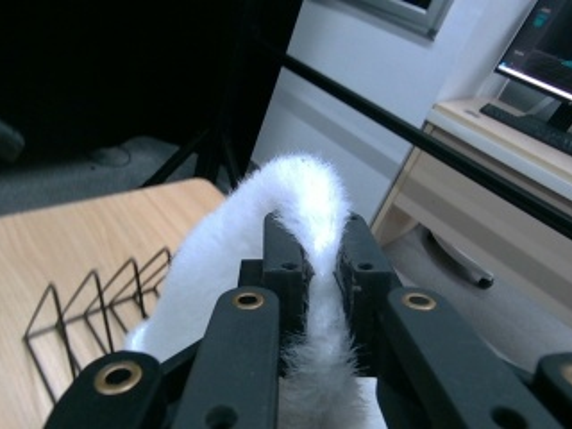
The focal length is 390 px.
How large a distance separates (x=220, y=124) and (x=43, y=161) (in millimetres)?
782

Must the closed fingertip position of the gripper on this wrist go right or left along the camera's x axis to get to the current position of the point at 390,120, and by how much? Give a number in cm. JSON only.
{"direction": "right", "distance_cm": 29.5}

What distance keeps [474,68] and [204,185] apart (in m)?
1.145

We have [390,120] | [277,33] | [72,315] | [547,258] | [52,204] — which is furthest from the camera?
[52,204]

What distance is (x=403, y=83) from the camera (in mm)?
1371

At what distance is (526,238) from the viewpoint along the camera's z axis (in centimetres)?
126.6

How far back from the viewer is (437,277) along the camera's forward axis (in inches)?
70.34

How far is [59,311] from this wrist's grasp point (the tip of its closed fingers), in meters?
0.452

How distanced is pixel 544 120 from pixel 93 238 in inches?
68.02

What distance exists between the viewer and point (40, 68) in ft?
4.389

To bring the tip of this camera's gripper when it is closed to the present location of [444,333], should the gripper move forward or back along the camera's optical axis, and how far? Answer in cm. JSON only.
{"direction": "back", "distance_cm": 5.1}

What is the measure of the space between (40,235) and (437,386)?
0.612 m

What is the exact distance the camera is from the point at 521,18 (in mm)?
1417

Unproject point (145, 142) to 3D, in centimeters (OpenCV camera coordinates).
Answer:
(-75.3, -38.8, 206.4)

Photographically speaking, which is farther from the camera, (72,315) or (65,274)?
(65,274)

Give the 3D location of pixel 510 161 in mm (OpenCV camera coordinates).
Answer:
(688, -162, 1202)

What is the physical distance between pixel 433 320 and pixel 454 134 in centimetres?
137.5

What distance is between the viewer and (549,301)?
4.157 feet

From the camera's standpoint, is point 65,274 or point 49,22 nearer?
point 65,274

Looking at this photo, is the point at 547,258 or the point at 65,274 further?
the point at 547,258

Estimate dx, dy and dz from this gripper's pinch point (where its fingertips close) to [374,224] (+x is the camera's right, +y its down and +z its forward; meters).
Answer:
(0.359, 0.034, 1.507)

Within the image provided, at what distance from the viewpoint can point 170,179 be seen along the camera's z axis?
6.029 ft

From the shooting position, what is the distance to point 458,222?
4.597 ft

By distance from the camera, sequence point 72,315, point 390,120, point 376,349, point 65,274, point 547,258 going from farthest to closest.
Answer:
point 547,258
point 390,120
point 65,274
point 72,315
point 376,349

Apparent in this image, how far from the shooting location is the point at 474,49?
4.212 feet

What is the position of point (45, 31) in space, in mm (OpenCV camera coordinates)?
(-803, -612, 1269)

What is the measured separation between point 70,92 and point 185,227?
1159 millimetres
